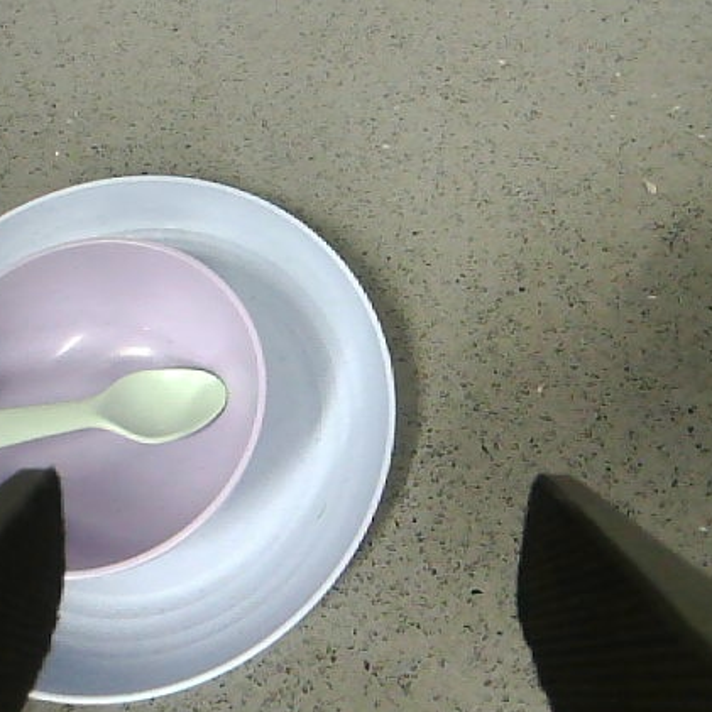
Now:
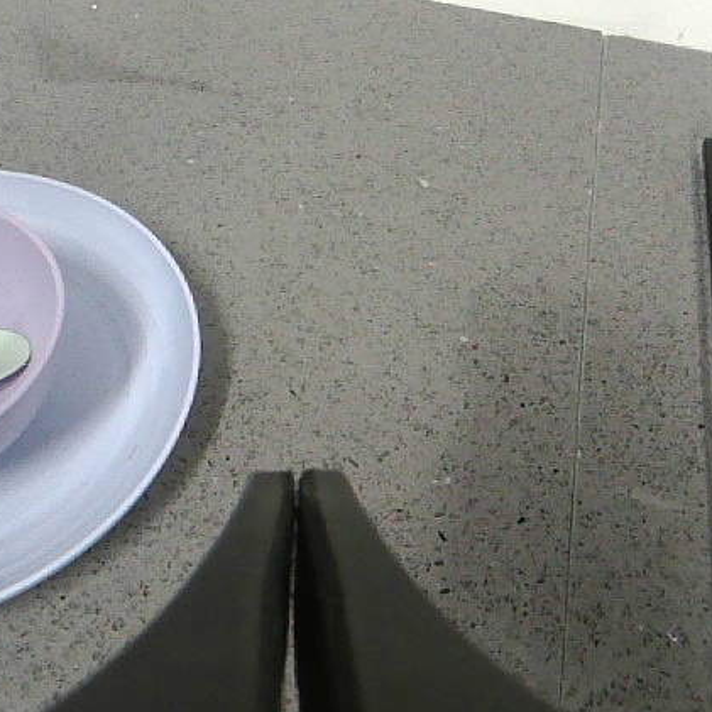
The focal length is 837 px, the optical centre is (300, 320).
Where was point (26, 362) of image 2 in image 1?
[223, 407]
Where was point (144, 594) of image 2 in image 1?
[332, 659]
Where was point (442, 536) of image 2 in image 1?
hidden
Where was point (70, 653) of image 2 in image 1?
[264, 711]
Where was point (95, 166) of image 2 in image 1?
[284, 150]
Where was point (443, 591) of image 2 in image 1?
hidden
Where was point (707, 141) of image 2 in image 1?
out of view
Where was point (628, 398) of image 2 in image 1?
out of view
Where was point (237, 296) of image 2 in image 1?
[430, 326]
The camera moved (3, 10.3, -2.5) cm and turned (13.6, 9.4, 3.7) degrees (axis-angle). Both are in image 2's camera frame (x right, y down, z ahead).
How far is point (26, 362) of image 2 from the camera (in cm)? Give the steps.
Match in image 1: (223, 407)
Lens distortion: small
Without the rotation = (223, 407) rotated by (-13.6, -9.4, -3.7) degrees = (85, 633)
Parallax in y = 633 − 362 = 271 px
Pixels from centre = 633 − 320 = 313 px
Depth = (focal length × move down − pixels from centre × move ahead) / parallax = (837 × 10.3 − 313 × (-2.5)) / 271 = (8621.1 − (-782.5)) / 271 = 9403.6 / 271 = 34.7 cm
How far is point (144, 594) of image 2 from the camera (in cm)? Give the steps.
Match in image 1: (332, 659)
Lens distortion: small
Without the rotation = (332, 659) rotated by (-13.6, -9.4, -3.7) degrees = (221, 925)
Parallax in y = 925 − 594 = 331 px
Pixels from centre = 925 − 320 = 605 px
Depth = (focal length × move down − pixels from centre × move ahead) / parallax = (837 × 10.3 − 605 × (-2.5)) / 331 = (8621.1 − (-1512.5)) / 331 = 10133.6 / 331 = 30.6 cm
